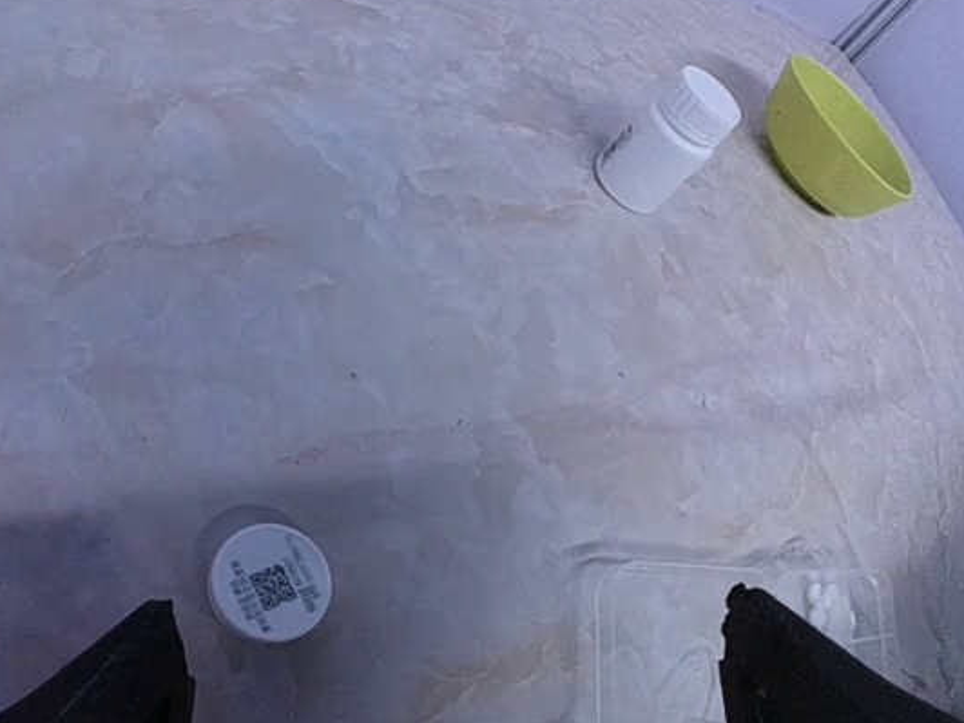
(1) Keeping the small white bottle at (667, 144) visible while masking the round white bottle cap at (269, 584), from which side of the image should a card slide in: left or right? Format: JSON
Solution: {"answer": "left"}
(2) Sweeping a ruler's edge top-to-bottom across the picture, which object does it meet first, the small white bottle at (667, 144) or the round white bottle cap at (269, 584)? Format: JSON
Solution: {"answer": "the small white bottle"}
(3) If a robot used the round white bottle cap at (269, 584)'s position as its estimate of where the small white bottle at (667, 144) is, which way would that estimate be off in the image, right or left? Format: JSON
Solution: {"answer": "left"}
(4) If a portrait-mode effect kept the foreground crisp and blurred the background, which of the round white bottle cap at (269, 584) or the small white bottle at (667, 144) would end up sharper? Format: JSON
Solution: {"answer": "the round white bottle cap"}
